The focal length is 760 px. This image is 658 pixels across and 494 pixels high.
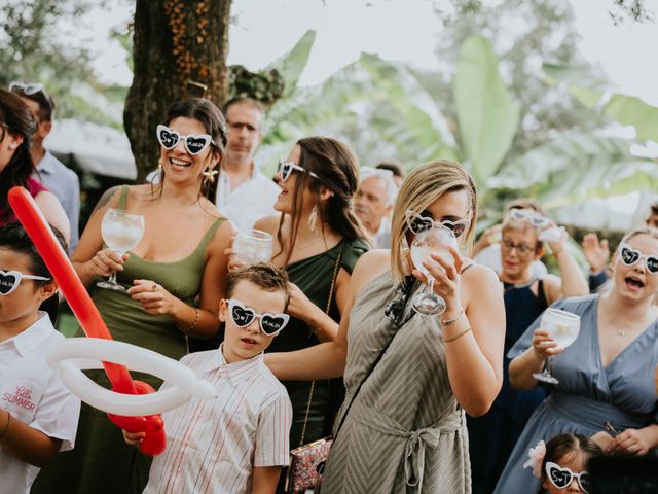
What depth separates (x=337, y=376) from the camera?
343 centimetres

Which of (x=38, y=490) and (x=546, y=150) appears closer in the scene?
(x=38, y=490)

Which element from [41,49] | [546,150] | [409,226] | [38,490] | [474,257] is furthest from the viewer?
[546,150]

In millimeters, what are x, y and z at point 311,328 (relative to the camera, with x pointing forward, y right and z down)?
(3646, -86, 393)

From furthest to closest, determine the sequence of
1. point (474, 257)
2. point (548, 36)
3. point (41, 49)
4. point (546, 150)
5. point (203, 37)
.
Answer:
point (548, 36) → point (546, 150) → point (41, 49) → point (474, 257) → point (203, 37)

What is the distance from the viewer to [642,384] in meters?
3.91

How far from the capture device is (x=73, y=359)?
96.7 inches

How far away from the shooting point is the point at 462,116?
521 inches

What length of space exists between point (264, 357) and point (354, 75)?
10.3 m

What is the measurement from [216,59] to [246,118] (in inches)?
22.3

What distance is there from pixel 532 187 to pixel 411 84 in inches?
107

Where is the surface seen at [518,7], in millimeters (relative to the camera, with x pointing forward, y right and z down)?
(25266, 6317, -7960)

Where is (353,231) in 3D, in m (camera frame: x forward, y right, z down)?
(3.98, 0.13, -0.08)

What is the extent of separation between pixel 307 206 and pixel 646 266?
1.80 meters

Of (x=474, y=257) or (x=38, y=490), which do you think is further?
(x=474, y=257)

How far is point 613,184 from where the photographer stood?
11523mm

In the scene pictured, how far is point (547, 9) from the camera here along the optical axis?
85.6 ft

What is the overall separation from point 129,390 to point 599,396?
2.56 m

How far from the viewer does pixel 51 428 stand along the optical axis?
2.87 metres

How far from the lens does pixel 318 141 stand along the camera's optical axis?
3986 mm

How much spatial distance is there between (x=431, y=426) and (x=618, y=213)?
18.8 meters

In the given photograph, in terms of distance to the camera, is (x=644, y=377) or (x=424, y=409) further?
(x=644, y=377)

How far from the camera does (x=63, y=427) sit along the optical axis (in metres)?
2.90
